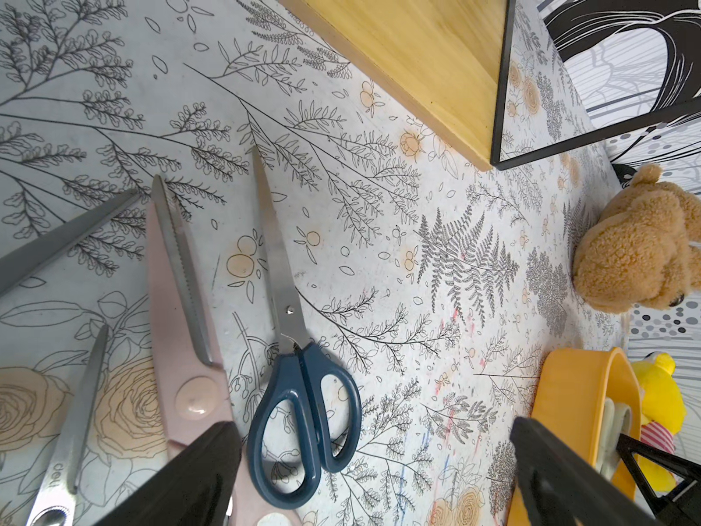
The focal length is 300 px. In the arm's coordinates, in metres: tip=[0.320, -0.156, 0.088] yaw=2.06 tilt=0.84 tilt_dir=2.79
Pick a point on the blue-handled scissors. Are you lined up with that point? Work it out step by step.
Blue-handled scissors: pixel (301, 364)
Going straight down, the gripper lands at: (284, 380)
Gap right in the picture: about 0.011 m
Gap up in the picture: about 0.004 m
Picture right, in the arm's axes = (cos(yaw), sin(yaw)) = (cos(2.06), sin(2.06)) = (-0.470, 0.883)
Picture up, in the arm's axes = (-sin(yaw), cos(yaw)) = (-0.883, -0.470)
Move = gap right * picture right + gap up * picture up = 0.011 * (-0.470, 0.883) + 0.004 * (-0.883, -0.470) = (-0.009, 0.008) m
New position = tip + move = (0.320, -0.156) + (-0.009, 0.008) = (0.311, -0.148) m
Distance to move = sqrt((-0.009)^2 + 0.008^2) = 0.012 m
Lined up (within 0.02 m)? 0.012 < 0.02, so yes
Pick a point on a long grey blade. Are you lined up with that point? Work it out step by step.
Long grey blade: pixel (176, 242)
Going straight down, the gripper lands at: (284, 380)
Gap right in the picture: about -0.045 m
Gap up in the picture: about 0.062 m
Picture right, in the arm's axes = (cos(yaw), sin(yaw)) = (cos(2.06), sin(2.06)) = (-0.470, 0.883)
Picture up, in the arm's axes = (-sin(yaw), cos(yaw)) = (-0.883, -0.470)
Move = gap right * picture right + gap up * picture up = -0.045 * (-0.470, 0.883) + 0.062 * (-0.883, -0.470) = (-0.034, -0.069) m
New position = tip + move = (0.320, -0.156) + (-0.034, -0.069) = (0.286, -0.225) m
Distance to move = sqrt((-0.034)^2 + (-0.069)^2) = 0.077 m
Lined up (within 0.02 m)? 0.077 >= 0.02, so no
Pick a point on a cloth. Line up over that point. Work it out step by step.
Cloth: pixel (94, 95)
Going straight down, the gripper lands at: (284, 380)
Gap right in the picture: about -0.072 m
Gap up in the picture: about 0.113 m
Picture right, in the arm's axes = (cos(yaw), sin(yaw)) = (cos(2.06), sin(2.06)) = (-0.470, 0.883)
Picture up, in the arm's axes = (-sin(yaw), cos(yaw)) = (-0.883, -0.470)
Move = gap right * picture right + gap up * picture up = -0.072 * (-0.470, 0.883) + 0.113 * (-0.883, -0.470) = (-0.066, -0.117) m
New position = tip + move = (0.320, -0.156) + (-0.066, -0.117) = (0.254, -0.273) m
Distance to move = sqrt((-0.066)^2 + (-0.117)^2) = 0.134 m
Already lined up (within 0.02 m)? 0.134 >= 0.02, so no
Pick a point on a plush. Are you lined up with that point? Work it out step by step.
Plush: pixel (637, 261)
Going straight down, the gripper lands at: (284, 380)
Gap right in the picture: about 0.399 m
Gap up in the picture: about 0.063 m
Picture right, in the arm's axes = (cos(yaw), sin(yaw)) = (cos(2.06), sin(2.06)) = (-0.470, 0.883)
Picture up, in the arm's axes = (-sin(yaw), cos(yaw)) = (-0.883, -0.470)
Move = gap right * picture right + gap up * picture up = 0.399 * (-0.470, 0.883) + 0.063 * (-0.883, -0.470) = (-0.243, 0.323) m
New position = tip + move = (0.320, -0.156) + (-0.243, 0.323) = (0.077, 0.167) m
Distance to move = sqrt((-0.243)^2 + 0.323^2) = 0.404 m
Lined up (within 0.02 m)? 0.404 >= 0.02, so no
